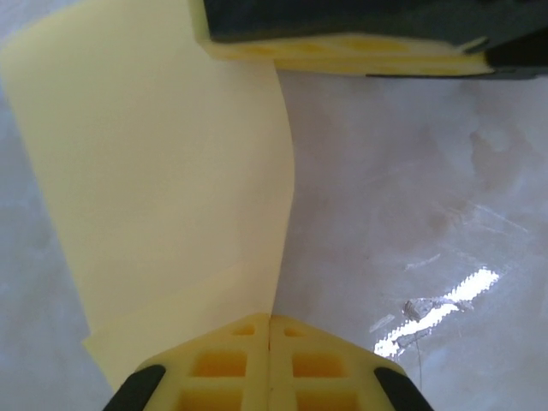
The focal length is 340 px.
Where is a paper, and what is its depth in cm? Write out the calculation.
Position in the image: (158, 143)
Endpoints: (49, 210), (289, 132)
Size in pixels = sqrt((289 - 49)^2 + (210 - 132)^2) = 252 px
Physical size ≈ 9.1 cm
Depth = focal length * physical size / size in pixels = 340 * 9.1 / 252 = 12.3 cm
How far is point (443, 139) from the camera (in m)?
0.111
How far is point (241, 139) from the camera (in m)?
0.116
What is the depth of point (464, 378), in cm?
11.0
